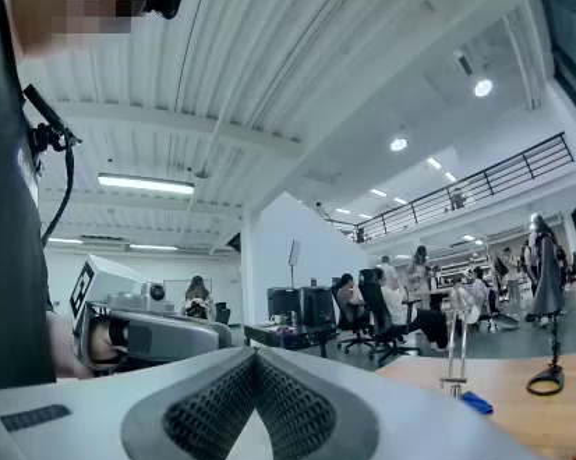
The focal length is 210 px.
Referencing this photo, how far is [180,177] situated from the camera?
271.6cm

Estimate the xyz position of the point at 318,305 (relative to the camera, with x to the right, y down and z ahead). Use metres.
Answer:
(0.599, 1.424, 3.821)

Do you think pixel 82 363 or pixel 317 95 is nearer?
pixel 82 363

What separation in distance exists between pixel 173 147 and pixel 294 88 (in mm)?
1454

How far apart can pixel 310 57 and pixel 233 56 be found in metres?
0.581

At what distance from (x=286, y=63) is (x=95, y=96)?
5.459 ft

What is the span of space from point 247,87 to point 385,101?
1165 millimetres

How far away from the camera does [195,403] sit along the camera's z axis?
0.056 meters

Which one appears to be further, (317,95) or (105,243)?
(105,243)

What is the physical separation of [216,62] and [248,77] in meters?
0.290

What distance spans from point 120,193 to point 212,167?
1707 millimetres

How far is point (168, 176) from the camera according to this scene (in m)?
2.627

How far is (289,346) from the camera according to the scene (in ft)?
5.692

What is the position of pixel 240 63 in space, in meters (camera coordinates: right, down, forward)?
(-0.322, -1.275, 1.367)

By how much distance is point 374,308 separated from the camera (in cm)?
237.2

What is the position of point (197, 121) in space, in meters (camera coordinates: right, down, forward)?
(-0.828, -1.042, 1.784)

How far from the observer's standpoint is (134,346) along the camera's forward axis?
0.392 ft

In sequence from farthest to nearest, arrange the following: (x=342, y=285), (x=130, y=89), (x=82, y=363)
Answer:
(x=342, y=285) > (x=130, y=89) > (x=82, y=363)

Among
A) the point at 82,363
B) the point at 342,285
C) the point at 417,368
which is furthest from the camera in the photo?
the point at 342,285

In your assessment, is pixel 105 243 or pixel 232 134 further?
pixel 105 243

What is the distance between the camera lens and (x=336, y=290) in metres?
3.176

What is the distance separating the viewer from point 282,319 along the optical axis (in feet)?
8.164

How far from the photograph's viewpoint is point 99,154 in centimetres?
189.7
